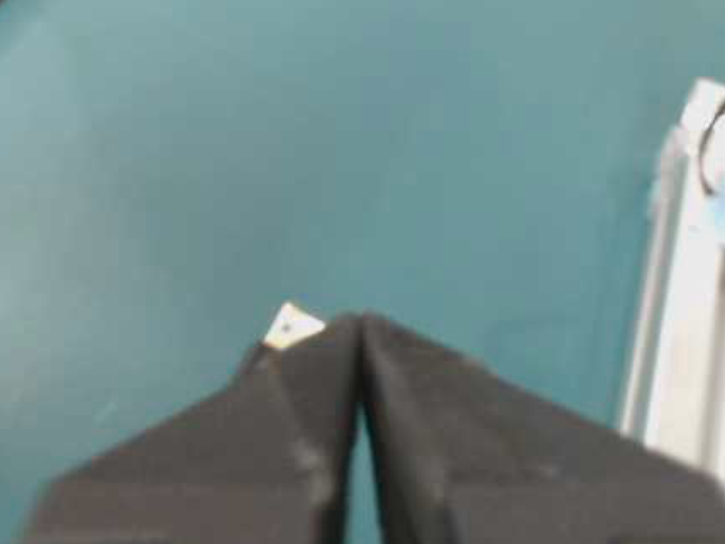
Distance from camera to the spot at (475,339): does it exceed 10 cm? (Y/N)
Y
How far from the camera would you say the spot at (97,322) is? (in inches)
10.1 in
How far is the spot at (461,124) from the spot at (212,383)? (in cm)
11.3 cm
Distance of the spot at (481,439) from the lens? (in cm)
9.3 cm
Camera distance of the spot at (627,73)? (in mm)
340 mm
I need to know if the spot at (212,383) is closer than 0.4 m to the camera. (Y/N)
Y
